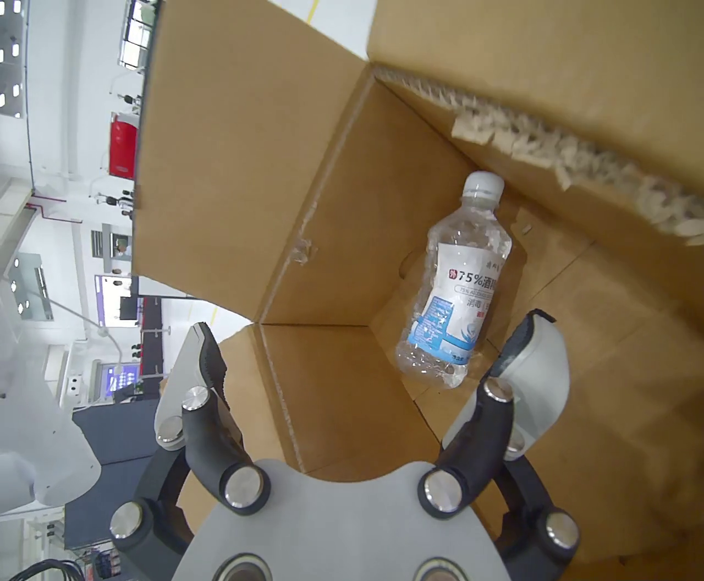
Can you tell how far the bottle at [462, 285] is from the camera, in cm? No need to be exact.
19 cm
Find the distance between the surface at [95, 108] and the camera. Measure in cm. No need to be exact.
380 cm
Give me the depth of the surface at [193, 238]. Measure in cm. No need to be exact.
21 cm
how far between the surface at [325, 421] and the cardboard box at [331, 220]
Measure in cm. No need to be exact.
17 cm
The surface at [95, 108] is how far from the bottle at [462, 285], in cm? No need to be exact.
619 cm
